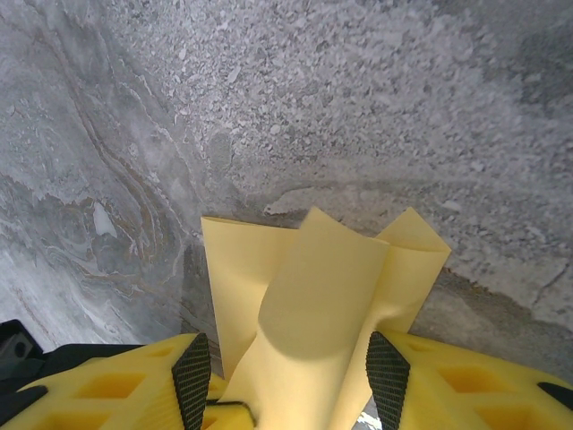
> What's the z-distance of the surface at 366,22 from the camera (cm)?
7.3 cm.
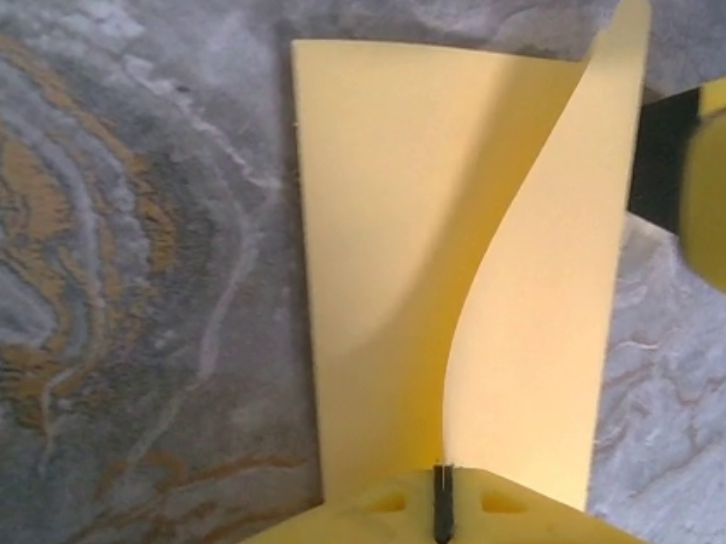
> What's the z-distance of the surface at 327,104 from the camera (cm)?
8.9 cm.
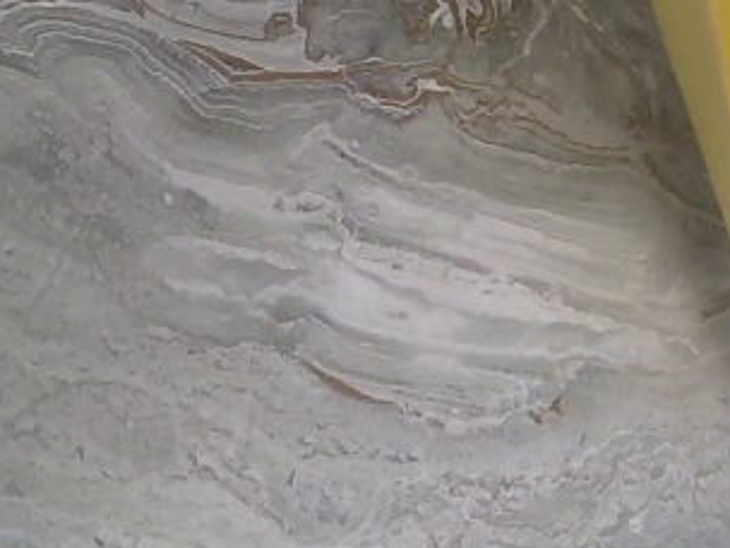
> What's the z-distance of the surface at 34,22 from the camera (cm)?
20.2 cm.
